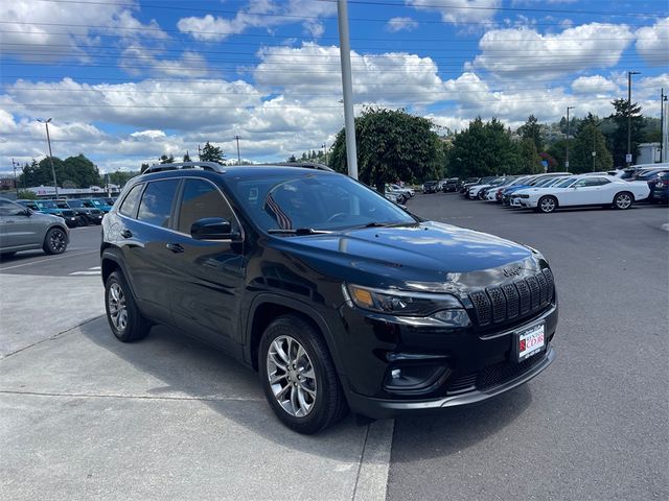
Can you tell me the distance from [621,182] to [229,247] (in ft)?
72.9

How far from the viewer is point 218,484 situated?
2.92 meters

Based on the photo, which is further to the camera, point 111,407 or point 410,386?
point 111,407

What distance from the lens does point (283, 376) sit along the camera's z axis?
3.52m

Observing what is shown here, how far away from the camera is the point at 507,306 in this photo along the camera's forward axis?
3.10 metres

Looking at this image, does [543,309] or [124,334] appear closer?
[543,309]

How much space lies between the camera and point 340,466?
3.07 metres

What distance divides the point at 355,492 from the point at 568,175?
26.3 metres

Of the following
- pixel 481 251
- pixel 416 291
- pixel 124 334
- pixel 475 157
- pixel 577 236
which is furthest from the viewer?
pixel 475 157

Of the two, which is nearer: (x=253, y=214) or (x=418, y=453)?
(x=418, y=453)

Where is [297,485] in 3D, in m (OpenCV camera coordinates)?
(-0.21, 1.34, 2.88)

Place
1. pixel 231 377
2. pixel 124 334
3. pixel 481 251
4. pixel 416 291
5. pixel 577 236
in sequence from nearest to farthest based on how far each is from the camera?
pixel 416 291
pixel 481 251
pixel 231 377
pixel 124 334
pixel 577 236

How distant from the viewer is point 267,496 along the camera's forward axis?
2791 mm

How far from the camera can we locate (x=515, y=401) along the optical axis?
12.4 ft

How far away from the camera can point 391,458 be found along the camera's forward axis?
3141 mm

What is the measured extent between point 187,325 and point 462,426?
245cm

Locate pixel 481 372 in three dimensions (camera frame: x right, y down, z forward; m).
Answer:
(0.88, 0.73, 3.03)

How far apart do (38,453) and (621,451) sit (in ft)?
12.2

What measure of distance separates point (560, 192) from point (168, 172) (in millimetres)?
20335

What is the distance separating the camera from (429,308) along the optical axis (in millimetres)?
2879

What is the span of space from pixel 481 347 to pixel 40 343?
5116 millimetres

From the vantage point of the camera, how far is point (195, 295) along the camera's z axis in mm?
4238

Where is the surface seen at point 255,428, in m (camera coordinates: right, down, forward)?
(-0.56, 1.26, 3.58)
